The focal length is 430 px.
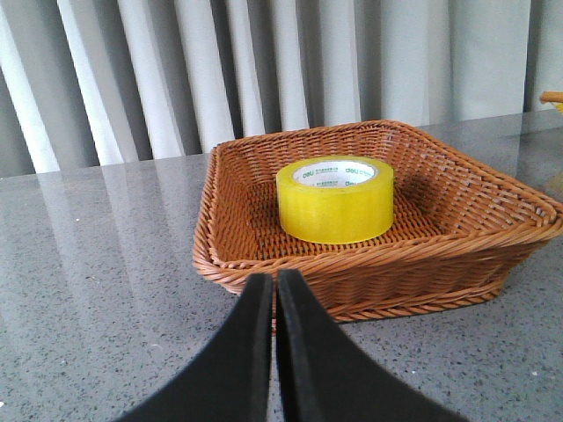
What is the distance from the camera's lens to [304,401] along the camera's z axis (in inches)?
2.54

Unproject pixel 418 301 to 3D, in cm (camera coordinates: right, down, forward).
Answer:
(9.0, 7.3, 28.7)

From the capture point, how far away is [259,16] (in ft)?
2.24

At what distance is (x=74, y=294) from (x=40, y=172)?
0.46 meters

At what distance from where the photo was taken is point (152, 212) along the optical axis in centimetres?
52.1

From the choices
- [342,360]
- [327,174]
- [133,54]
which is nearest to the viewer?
[342,360]

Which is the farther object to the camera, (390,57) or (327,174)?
(390,57)

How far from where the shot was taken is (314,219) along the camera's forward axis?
36.9 centimetres

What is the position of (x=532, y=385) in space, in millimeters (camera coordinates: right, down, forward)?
(133, 103, 230)

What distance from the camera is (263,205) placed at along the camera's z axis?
1.559 feet

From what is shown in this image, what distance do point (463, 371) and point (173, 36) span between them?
0.64m

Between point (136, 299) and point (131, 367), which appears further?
point (136, 299)

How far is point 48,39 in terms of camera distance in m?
0.68

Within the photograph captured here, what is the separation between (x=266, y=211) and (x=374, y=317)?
195mm

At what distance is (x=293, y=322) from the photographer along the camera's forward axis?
0.284 ft

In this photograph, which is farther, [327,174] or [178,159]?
[178,159]

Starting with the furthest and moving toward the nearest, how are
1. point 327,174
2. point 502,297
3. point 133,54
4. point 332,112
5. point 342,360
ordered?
1. point 332,112
2. point 133,54
3. point 327,174
4. point 502,297
5. point 342,360

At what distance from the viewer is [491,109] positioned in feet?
2.45

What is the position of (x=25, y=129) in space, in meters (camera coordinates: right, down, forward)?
(-0.416, -0.100, 0.706)

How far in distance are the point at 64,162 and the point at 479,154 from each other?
65.2 cm

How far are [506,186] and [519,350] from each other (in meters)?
0.12

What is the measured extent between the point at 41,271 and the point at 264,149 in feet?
0.91

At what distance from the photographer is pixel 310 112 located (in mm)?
741
